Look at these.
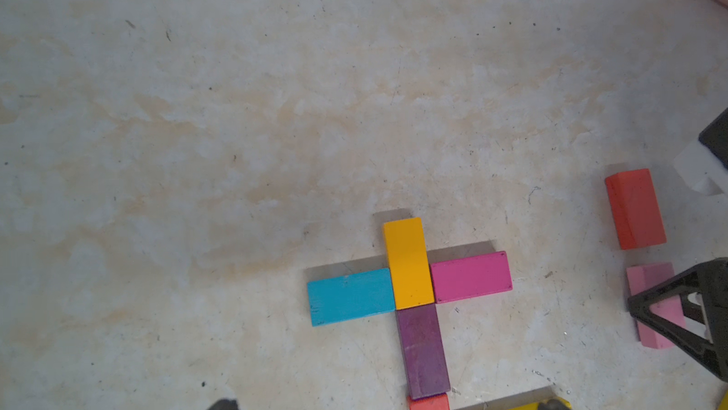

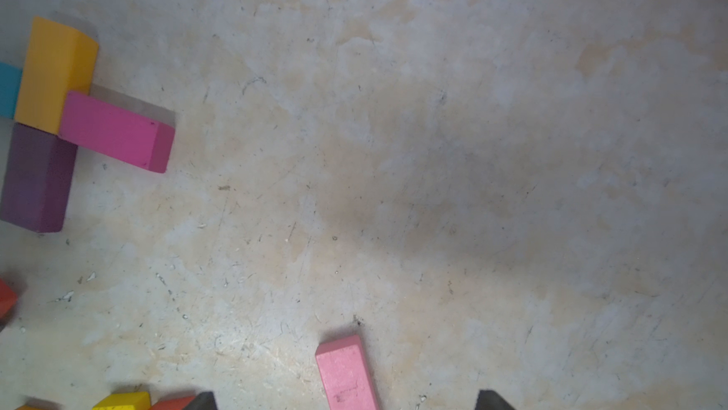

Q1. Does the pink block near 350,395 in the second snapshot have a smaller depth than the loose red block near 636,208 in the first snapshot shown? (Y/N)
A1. Y.

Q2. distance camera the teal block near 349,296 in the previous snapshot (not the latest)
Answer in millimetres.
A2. Approx. 216 mm.

